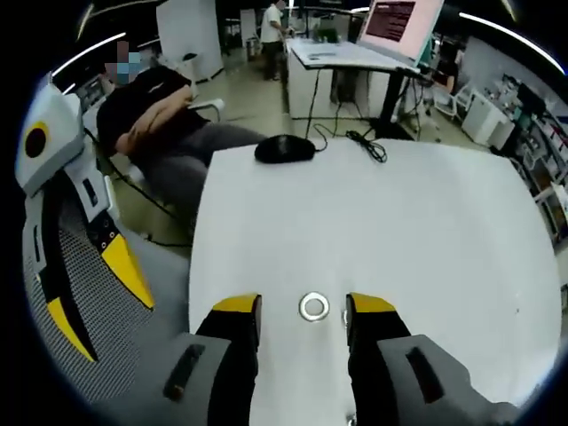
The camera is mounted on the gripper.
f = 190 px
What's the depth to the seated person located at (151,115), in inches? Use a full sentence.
The distance between the lens and the seated person located at (151,115) is 21.5 inches.
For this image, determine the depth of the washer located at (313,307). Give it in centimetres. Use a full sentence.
The distance between the lens and the washer located at (313,307) is 20.2 centimetres.
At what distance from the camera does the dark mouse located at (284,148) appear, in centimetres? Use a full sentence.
From the viewpoint of this photo, the dark mouse located at (284,148) is 32.8 centimetres away.
